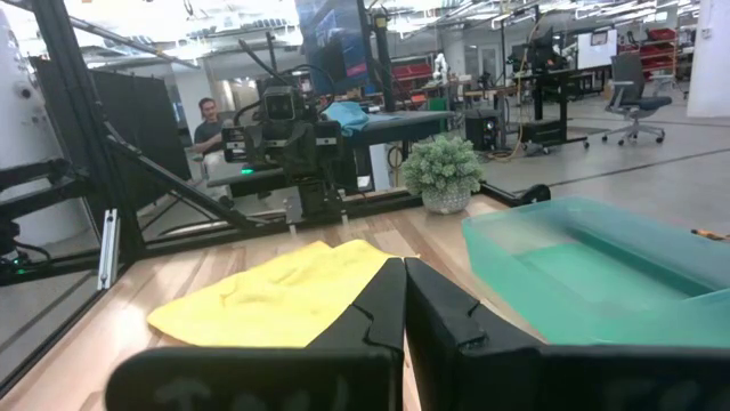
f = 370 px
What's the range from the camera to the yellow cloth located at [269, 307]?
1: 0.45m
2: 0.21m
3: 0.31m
1
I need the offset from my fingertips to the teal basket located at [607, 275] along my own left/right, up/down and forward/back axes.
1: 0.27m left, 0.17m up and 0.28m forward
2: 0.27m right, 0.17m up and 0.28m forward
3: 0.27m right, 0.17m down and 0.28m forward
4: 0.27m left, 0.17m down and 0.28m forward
3
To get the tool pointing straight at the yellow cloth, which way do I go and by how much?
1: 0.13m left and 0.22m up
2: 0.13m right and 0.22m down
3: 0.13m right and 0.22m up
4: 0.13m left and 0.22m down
4
